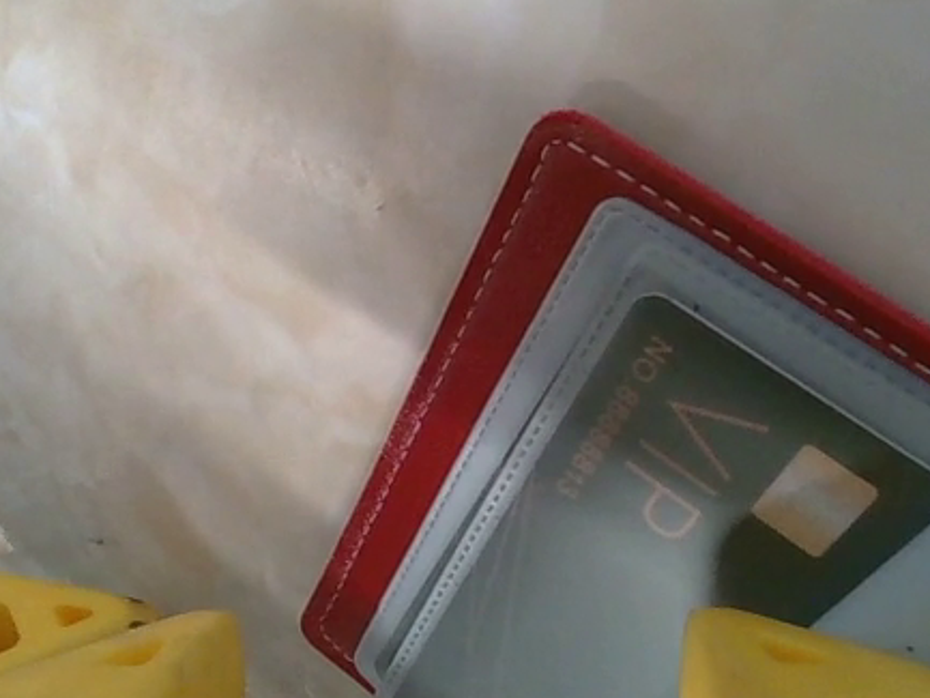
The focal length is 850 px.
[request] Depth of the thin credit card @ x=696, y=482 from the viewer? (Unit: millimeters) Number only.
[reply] 96
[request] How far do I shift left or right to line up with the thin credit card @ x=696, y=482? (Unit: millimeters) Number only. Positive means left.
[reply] -27
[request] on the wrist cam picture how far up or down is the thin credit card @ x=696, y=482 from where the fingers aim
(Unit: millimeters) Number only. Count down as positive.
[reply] -15
